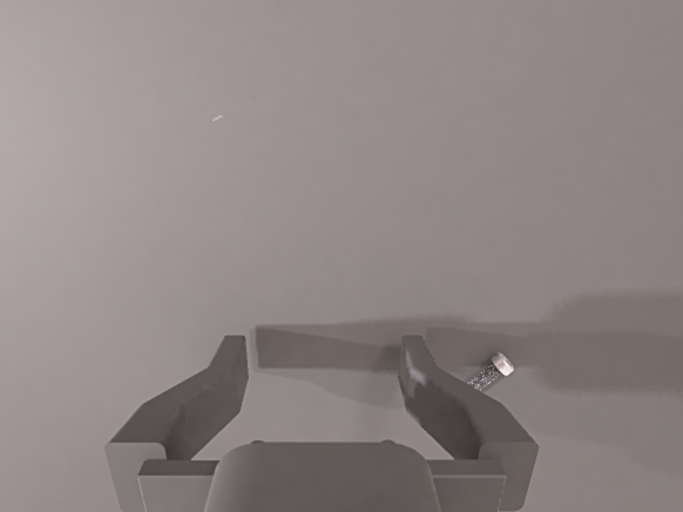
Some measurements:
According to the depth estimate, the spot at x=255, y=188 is 16 centimeters from the camera.
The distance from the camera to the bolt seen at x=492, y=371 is 19 centimeters.
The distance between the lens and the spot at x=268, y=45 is 14 centimeters.
